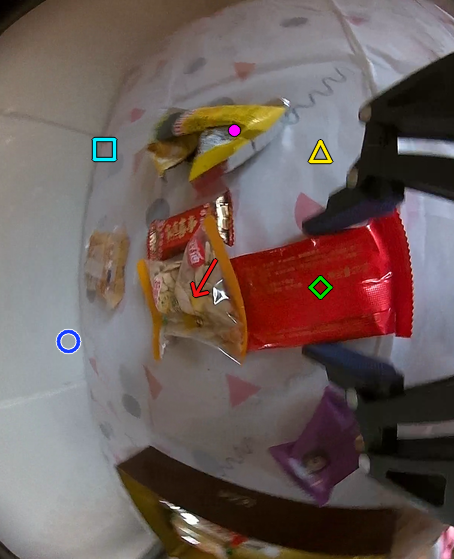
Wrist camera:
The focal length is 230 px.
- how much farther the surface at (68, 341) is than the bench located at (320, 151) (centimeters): 16.0
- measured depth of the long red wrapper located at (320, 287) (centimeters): 10.4
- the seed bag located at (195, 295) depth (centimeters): 12.8
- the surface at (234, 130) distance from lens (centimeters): 11.4
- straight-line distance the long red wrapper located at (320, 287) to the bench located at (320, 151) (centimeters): 8.3
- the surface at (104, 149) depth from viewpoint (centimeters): 24.9
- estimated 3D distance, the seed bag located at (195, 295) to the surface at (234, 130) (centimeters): 9.7
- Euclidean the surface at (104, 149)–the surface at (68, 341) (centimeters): 27.5
